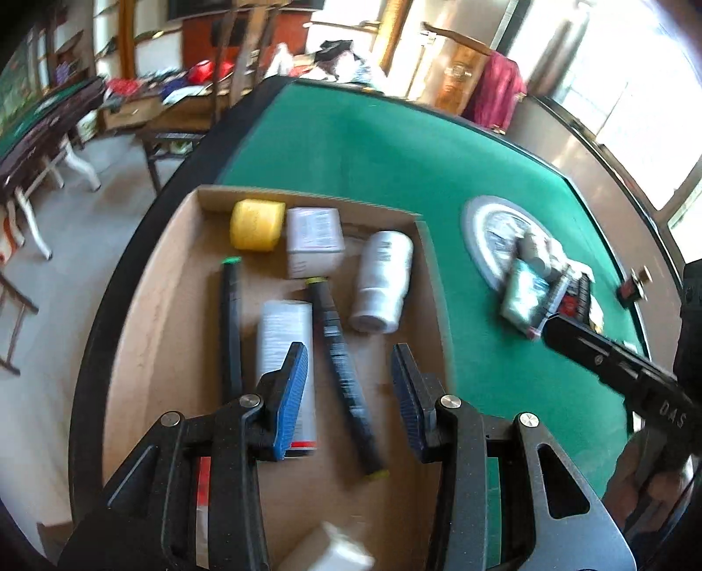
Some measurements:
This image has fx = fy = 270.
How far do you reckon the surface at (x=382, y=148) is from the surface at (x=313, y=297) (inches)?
Around 11.0 inches.
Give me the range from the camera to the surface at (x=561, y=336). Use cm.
Roughly 11.1 centimetres from the viewpoint.
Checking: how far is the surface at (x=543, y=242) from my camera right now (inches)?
Around 11.2 inches.
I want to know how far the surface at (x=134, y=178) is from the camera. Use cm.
Roughly 118.9 centimetres.
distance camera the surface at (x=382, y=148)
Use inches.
Estimated at 14.1 inches.
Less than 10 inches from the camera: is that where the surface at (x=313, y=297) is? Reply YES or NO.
YES
